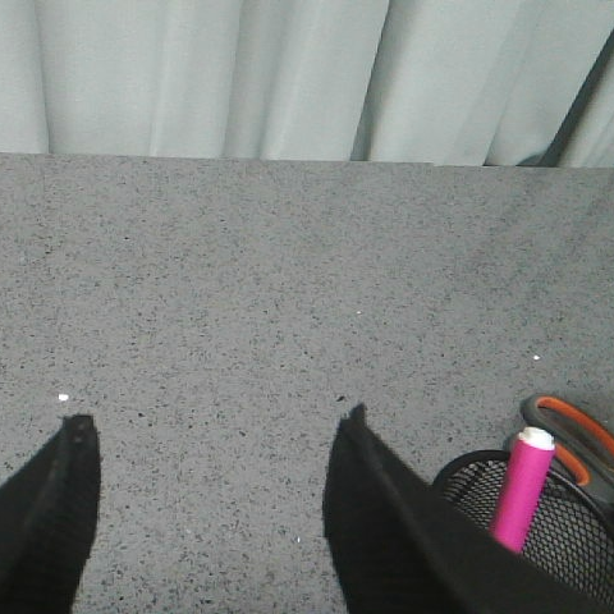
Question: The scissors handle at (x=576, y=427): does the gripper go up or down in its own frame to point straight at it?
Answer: In gripper coordinates, the vertical direction toward the scissors handle at (x=576, y=427) is down.

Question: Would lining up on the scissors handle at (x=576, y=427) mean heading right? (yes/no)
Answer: Yes

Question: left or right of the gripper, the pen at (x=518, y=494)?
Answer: Looks like right.

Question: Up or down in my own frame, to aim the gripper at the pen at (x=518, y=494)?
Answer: In the end effector's frame, the vertical direction toward the pen at (x=518, y=494) is down.

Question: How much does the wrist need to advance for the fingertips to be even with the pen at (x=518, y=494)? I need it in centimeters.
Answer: The pen at (x=518, y=494) is 12.8 cm ahead.

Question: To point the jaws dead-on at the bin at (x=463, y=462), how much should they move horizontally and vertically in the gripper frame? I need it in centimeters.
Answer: To line the gripper up with the bin at (x=463, y=462) in its own frame, it should move 11.3 cm right and 10.7 cm down.

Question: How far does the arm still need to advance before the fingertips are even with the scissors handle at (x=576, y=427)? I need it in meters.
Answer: The scissors handle at (x=576, y=427) is 0.273 m ahead.

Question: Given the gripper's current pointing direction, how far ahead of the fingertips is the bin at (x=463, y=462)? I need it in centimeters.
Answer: The bin at (x=463, y=462) is 14.3 cm ahead.

